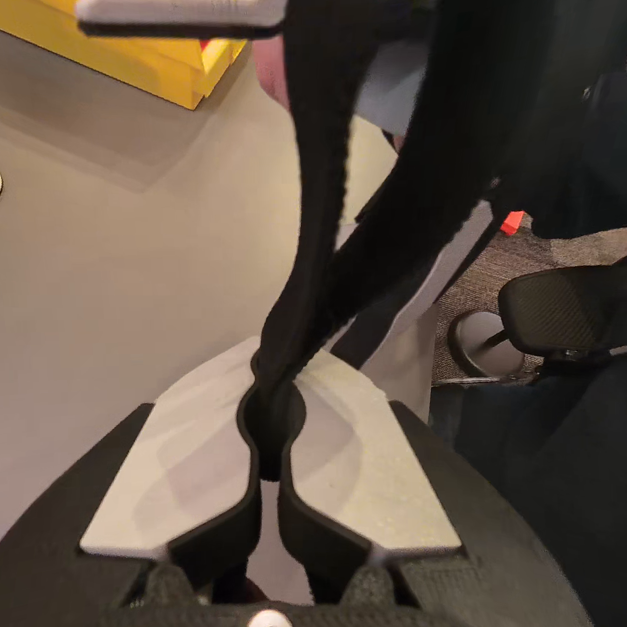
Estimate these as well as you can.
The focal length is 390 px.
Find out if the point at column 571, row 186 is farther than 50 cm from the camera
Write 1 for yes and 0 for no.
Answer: 0
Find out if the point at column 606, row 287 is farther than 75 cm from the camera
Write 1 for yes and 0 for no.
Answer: 0
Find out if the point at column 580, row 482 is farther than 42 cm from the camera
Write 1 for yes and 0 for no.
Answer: 0
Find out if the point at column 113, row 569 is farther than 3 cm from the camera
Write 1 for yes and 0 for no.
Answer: 1
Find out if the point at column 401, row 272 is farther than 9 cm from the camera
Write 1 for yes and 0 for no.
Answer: 0
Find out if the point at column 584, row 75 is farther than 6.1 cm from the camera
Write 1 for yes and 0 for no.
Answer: 1
